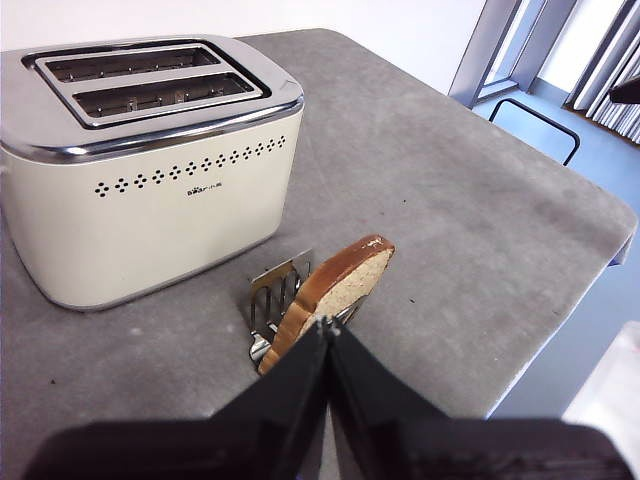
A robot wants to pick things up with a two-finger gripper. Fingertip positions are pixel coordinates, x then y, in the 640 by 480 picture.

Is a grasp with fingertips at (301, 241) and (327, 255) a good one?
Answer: No

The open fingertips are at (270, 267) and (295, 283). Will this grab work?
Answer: Yes

